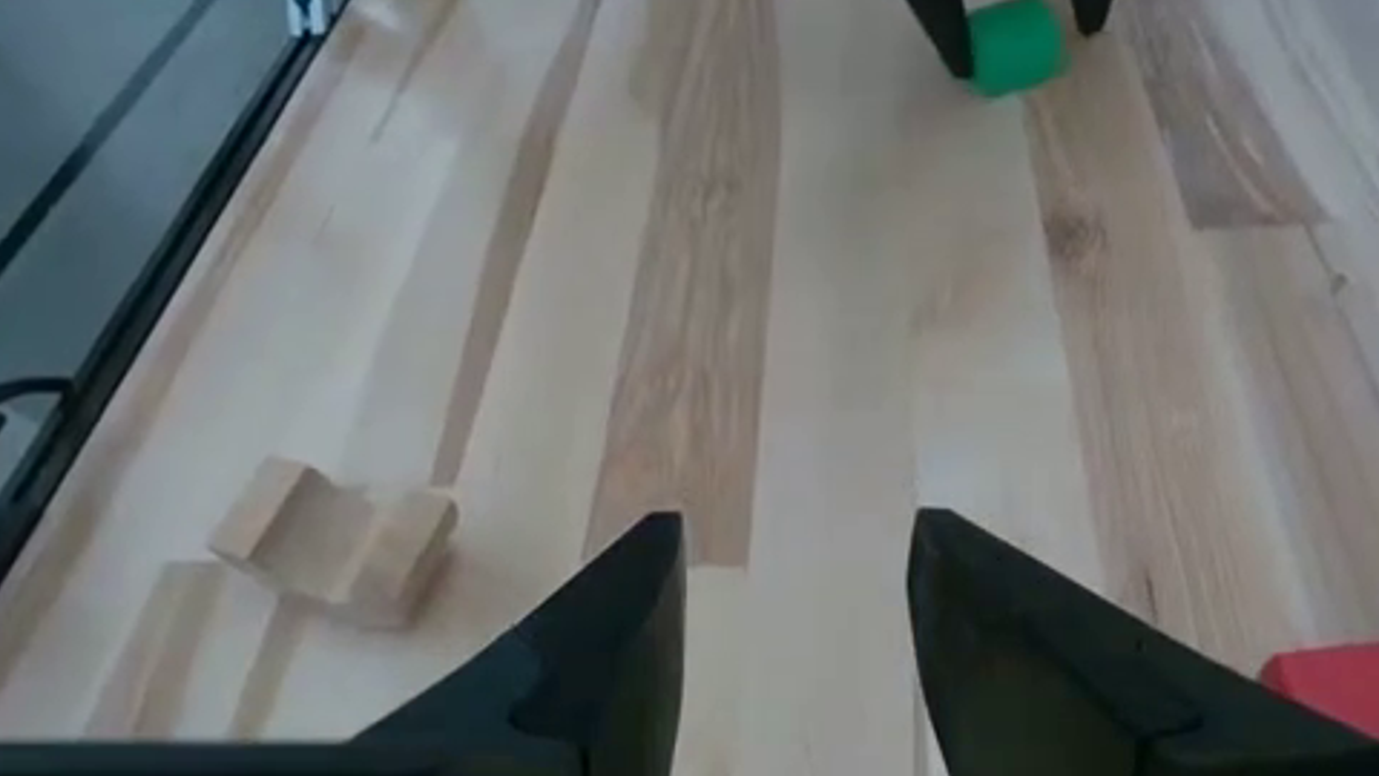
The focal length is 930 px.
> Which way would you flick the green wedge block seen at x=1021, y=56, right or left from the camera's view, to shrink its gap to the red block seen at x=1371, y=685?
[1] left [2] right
2
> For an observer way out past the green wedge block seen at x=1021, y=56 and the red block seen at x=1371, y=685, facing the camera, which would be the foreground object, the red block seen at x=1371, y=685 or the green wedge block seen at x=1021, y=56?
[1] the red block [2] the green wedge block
2
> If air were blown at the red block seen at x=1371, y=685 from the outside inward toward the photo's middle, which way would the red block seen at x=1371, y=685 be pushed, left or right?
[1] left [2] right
1
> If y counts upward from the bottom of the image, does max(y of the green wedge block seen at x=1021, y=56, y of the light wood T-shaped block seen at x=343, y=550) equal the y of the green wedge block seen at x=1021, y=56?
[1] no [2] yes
2
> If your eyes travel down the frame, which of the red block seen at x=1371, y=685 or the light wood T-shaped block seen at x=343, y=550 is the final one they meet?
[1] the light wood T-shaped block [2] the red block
2
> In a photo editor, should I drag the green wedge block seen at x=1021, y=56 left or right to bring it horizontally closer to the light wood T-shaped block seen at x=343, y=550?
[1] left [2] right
1
